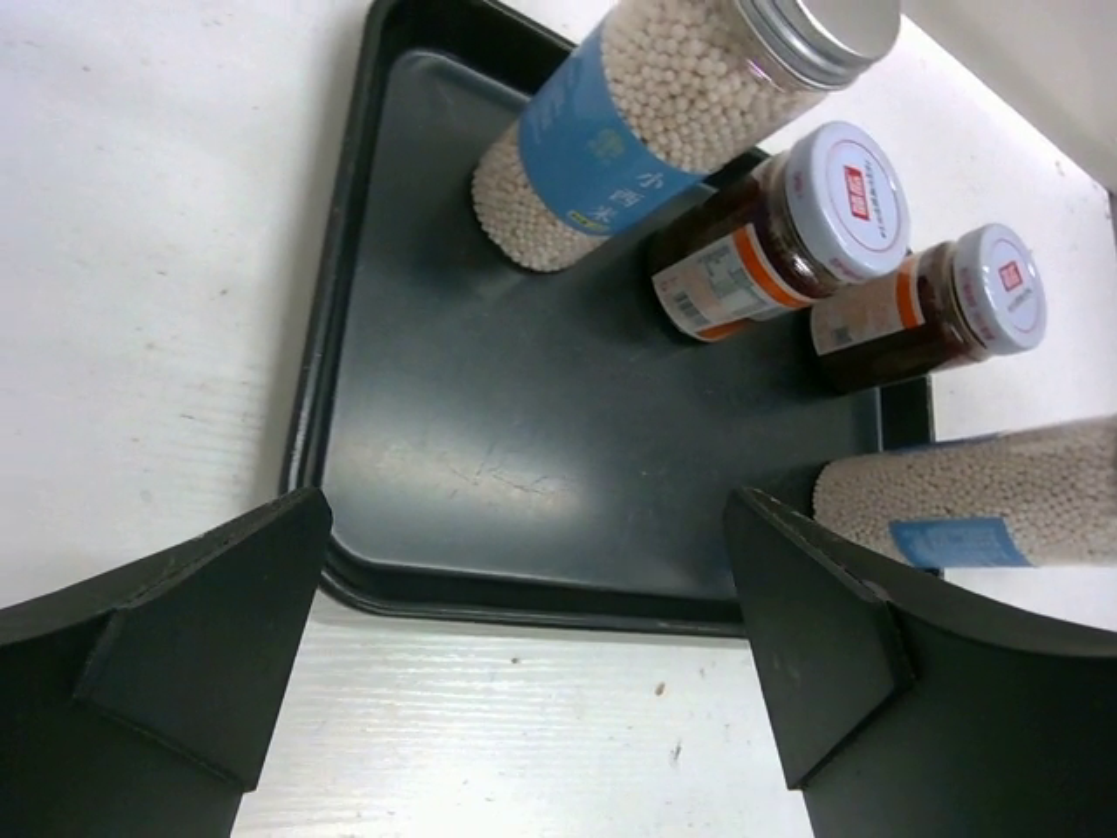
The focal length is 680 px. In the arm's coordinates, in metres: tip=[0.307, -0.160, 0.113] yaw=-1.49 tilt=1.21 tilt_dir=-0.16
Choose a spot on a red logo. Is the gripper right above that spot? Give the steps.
Red logo: at (856, 182)
Where the gripper would land: (371, 541)
Gap right in the image ≈ 0.142 m
Gap up in the image ≈ 0.132 m
Image right, in the arm's axes = (cos(yaw), sin(yaw)) = (cos(-1.49), sin(-1.49)) = (0.081, -0.997)
Image up, in the arm's axes = (-sin(yaw), cos(yaw)) = (0.997, 0.081)
Move = gap right * image right + gap up * image up = 0.142 * (0.081, -0.997) + 0.132 * (0.997, 0.081) = (0.143, -0.131) m
Target = tip + move = (0.307, -0.160) + (0.143, -0.131) = (0.450, -0.291) m
Length of the move = sqrt(0.143^2 + (-0.131)^2) = 0.194 m
Lined up (within 0.02 m)? 0.194 >= 0.02, so no
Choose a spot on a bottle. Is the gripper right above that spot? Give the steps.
Bottle: at (812, 226)
Where the gripper would land: (371, 541)
Gap right in the image ≈ 0.122 m
Gap up in the image ≈ 0.110 m
Image right, in the arm's axes = (cos(yaw), sin(yaw)) = (cos(-1.49), sin(-1.49)) = (0.081, -0.997)
Image up, in the arm's axes = (-sin(yaw), cos(yaw)) = (0.997, 0.081)
Move = gap right * image right + gap up * image up = 0.122 * (0.081, -0.997) + 0.110 * (0.997, 0.081) = (0.120, -0.113) m
Target = tip + move = (0.307, -0.160) + (0.120, -0.113) = (0.427, -0.273) m
Length of the move = sqrt(0.120^2 + (-0.113)^2) = 0.165 m
Lined up (within 0.02 m)? 0.165 >= 0.02, so no
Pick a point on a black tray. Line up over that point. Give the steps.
Black tray: at (526, 453)
Where the gripper would land: (371, 541)
Gap right in the image ≈ 0.059 m
Gap up in the image ≈ 0.037 m
Image right, in the arm's axes = (cos(yaw), sin(yaw)) = (cos(-1.49), sin(-1.49)) = (0.081, -0.997)
Image up, in the arm's axes = (-sin(yaw), cos(yaw)) = (0.997, 0.081)
Move = gap right * image right + gap up * image up = 0.059 * (0.081, -0.997) + 0.037 * (0.997, 0.081) = (0.042, -0.056) m
Target = tip + move = (0.307, -0.160) + (0.042, -0.056) = (0.349, -0.216) m
Length of the move = sqrt(0.042^2 + (-0.056)^2) = 0.070 m
Lined up before the move (within 0.02 m)? 0.070 >= 0.02, so no
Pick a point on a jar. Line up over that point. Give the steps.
Jar: at (964, 301)
Where the gripper would land: (371, 541)
Gap right in the image ≈ 0.232 m
Gap up in the image ≈ 0.110 m
Image right, in the arm's axes = (cos(yaw), sin(yaw)) = (cos(-1.49), sin(-1.49)) = (0.081, -0.997)
Image up, in the arm's axes = (-sin(yaw), cos(yaw)) = (0.997, 0.081)
Move = gap right * image right + gap up * image up = 0.232 * (0.081, -0.997) + 0.110 * (0.997, 0.081) = (0.128, -0.222) m
Target = tip + move = (0.307, -0.160) + (0.128, -0.222) = (0.435, -0.382) m
Length of the move = sqrt(0.128^2 + (-0.222)^2) = 0.256 m
Lined up before the move (within 0.02 m)? 0.256 >= 0.02, so no
